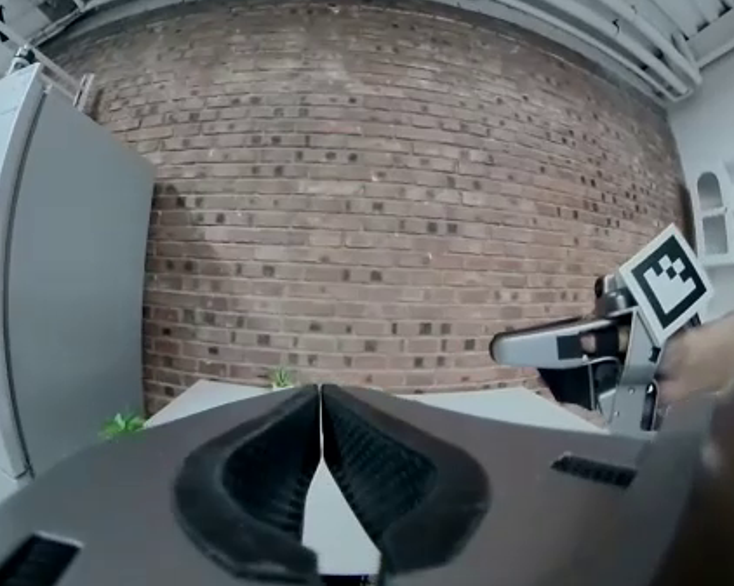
### Which one is more distant from the lens: the spot at pixel <437, 244> or the spot at pixel <103, 249>?
The spot at pixel <437, 244>

### Answer this for the image: the spot at pixel <451, 176> closer to the camera than the spot at pixel <232, 239>? Yes or no?
No

### I'm trying to figure out how much farther back the spot at pixel <294, 247> is than the spot at pixel <87, 289>. Any idea? Use cm. Round it.
39 centimeters

### How far away does the spot at pixel <453, 183> sit from the point where this was shot? Use cm. Round it.
90 centimeters

### Determine the distance from the spot at pixel <453, 183> to the spot at pixel <437, 244>. Use cm. Round it.
24 centimeters

### How much is the distance from the spot at pixel <294, 247> to the spot at pixel <451, 176>? Use cm. Round it.
62 centimeters

### Please estimate how far the spot at pixel <87, 289> lies from the spot at pixel <232, 239>. Use cm. Round it.
46 centimeters

